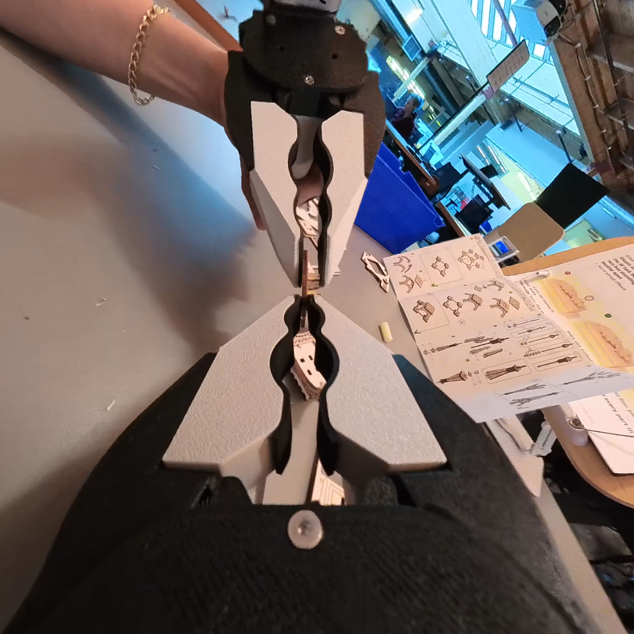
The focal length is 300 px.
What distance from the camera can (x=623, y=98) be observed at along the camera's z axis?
5075 mm

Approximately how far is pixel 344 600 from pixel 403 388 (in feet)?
0.166

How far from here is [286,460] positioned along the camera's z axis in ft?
0.536

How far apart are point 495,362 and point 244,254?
12.89 inches

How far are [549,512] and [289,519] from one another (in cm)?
53.8

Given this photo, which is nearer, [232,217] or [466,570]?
[466,570]

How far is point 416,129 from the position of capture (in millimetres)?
4486

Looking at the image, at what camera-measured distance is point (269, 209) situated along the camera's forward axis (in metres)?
0.156

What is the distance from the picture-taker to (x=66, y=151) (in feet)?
0.620

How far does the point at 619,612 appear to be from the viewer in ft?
3.878

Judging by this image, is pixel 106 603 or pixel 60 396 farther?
pixel 60 396

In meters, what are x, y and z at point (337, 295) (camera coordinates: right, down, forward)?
(0.023, -0.025, 0.343)

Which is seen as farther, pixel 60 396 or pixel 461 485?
pixel 60 396

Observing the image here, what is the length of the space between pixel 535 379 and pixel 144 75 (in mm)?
485

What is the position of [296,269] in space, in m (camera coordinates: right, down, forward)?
(-0.011, -0.025, 0.157)

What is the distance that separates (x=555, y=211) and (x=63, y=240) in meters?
2.192

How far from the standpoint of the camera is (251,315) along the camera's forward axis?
224 mm

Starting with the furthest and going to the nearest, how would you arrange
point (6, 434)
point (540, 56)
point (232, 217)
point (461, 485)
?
point (540, 56), point (232, 217), point (6, 434), point (461, 485)

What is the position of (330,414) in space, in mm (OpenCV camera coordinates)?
(3, 25, 74)

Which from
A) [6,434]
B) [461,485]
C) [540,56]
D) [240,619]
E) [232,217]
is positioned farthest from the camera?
[540,56]

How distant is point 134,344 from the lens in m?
0.151

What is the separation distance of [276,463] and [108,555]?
38mm

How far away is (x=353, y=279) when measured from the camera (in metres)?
0.400
